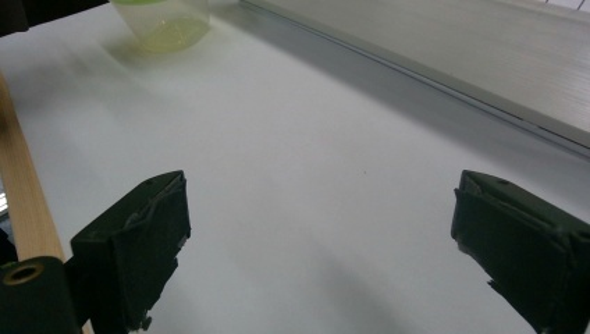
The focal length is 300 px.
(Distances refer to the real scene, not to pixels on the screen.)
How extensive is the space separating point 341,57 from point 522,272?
0.242 meters

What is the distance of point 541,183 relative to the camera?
0.584ft

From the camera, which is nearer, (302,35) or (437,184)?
(437,184)

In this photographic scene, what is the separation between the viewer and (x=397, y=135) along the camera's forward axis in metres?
0.212

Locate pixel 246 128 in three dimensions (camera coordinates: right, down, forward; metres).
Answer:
(-0.036, -0.029, 0.231)

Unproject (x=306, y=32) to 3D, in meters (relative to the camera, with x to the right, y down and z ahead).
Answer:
(0.013, -0.136, 0.307)

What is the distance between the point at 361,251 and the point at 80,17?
1.493ft

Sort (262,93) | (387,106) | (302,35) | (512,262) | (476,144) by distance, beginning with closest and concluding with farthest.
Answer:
(512,262) < (476,144) < (387,106) < (262,93) < (302,35)

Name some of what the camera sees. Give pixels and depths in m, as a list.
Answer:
- bowl [163, 21]: 0.286 m

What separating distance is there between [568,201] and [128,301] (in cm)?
21.7

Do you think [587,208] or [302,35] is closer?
[587,208]

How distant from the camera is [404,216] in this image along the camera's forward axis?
174 mm

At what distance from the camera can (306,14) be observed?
0.991 ft

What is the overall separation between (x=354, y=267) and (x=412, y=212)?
1.91 inches

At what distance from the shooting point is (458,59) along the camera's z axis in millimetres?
235

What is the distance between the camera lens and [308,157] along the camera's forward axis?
20.8 centimetres

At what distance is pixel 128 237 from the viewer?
0.206 ft

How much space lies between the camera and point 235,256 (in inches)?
6.68
